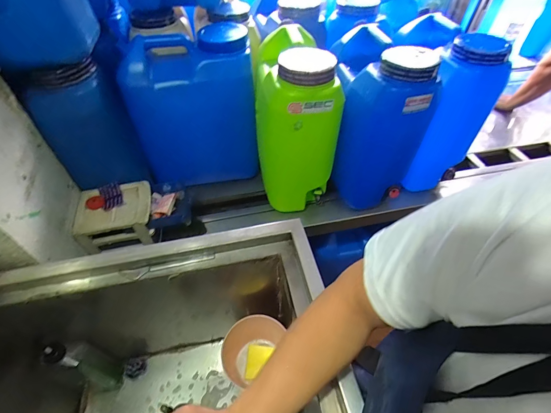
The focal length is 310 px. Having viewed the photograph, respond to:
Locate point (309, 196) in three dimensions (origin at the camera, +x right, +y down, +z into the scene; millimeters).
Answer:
(102, -30, 917)

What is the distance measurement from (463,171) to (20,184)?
120.0 cm

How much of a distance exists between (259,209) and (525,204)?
0.781 metres

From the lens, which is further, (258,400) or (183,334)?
(183,334)

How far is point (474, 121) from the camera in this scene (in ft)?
2.768

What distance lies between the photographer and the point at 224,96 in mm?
781

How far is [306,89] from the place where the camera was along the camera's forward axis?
2.031ft

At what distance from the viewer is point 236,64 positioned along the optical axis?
751 millimetres

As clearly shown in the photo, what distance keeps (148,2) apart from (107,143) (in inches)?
15.09

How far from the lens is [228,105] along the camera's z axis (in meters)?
0.796

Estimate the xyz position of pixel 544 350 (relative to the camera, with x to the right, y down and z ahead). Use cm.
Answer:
(13.6, 7.3, 15.5)

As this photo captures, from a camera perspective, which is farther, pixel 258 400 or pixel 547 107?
pixel 547 107

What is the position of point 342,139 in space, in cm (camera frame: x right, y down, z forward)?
(17.4, -17.4, 79.1)

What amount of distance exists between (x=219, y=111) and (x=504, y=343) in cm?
75.7

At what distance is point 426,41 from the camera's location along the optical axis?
87.4 cm

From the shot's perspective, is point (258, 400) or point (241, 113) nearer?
point (258, 400)

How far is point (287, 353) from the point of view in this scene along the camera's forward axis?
342mm

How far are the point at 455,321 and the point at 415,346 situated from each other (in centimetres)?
4.8

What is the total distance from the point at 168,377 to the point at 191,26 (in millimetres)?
1095

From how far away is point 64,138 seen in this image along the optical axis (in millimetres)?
682

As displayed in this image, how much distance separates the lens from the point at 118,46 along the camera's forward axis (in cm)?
71.9

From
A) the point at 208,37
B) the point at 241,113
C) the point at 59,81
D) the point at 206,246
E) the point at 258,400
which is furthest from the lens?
the point at 241,113

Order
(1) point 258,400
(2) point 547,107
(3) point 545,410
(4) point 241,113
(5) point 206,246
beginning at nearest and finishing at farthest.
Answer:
(3) point 545,410
(1) point 258,400
(5) point 206,246
(4) point 241,113
(2) point 547,107
